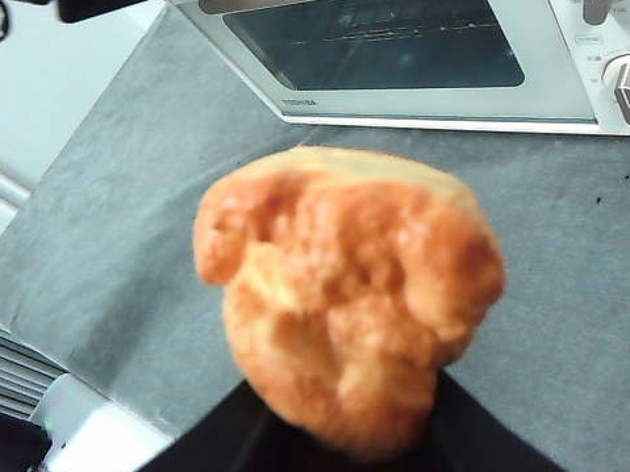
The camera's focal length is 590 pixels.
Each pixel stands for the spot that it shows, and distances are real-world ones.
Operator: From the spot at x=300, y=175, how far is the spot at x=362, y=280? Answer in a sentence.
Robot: The straight-line distance between the spot at x=300, y=175 and the spot at x=362, y=280 is 18 mm.
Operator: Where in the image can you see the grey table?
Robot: x=625, y=297
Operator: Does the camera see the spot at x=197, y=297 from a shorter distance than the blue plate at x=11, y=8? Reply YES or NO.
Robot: I'd need a view that shows the blue plate, and this one doesn't.
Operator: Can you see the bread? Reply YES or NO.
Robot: YES.
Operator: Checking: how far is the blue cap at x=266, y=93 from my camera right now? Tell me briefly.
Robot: I don't see a blue cap.
